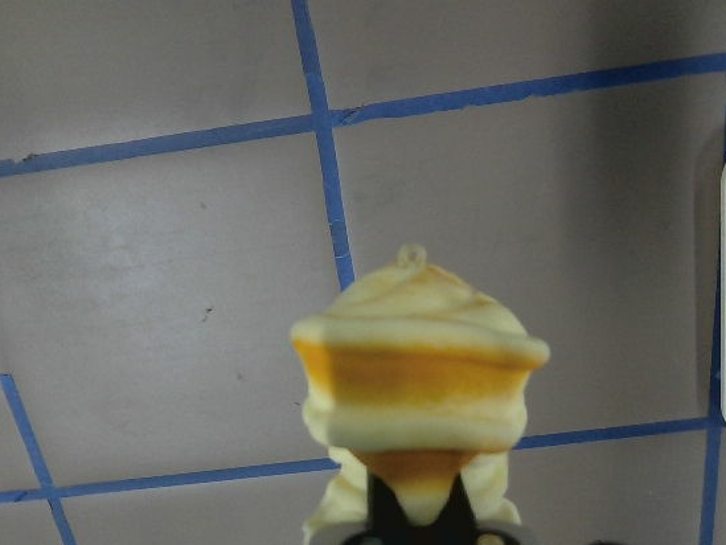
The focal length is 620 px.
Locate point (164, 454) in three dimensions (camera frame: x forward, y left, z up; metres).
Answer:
(0.445, 0.143, -0.132)

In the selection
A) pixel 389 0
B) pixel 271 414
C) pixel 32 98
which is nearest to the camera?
pixel 389 0

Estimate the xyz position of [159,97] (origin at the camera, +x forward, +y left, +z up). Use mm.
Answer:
(360, 119, 102)

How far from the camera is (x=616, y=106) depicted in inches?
13.95

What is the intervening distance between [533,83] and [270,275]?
19.7 centimetres

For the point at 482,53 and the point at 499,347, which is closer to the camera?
the point at 499,347

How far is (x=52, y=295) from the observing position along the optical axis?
0.405 meters

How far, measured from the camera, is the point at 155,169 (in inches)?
14.75

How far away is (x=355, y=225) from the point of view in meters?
0.383

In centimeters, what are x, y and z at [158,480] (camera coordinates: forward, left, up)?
(45.3, 15.1, -15.3)

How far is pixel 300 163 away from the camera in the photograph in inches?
14.59

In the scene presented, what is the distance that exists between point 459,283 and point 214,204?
0.905 feet

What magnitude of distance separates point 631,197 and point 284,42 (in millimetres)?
224

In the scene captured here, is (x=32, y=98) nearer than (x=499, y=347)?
No

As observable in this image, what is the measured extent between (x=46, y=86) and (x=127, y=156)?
0.059 metres

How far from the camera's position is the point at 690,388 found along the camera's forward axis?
41.5 centimetres

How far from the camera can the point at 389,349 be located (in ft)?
0.385

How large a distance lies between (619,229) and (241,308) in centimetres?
24.5

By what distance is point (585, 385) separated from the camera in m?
0.416

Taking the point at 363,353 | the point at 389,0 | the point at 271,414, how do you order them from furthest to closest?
the point at 271,414, the point at 389,0, the point at 363,353

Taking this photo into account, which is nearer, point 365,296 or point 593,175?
point 365,296

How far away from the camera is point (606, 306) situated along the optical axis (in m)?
0.396

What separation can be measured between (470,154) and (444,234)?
5.2 centimetres
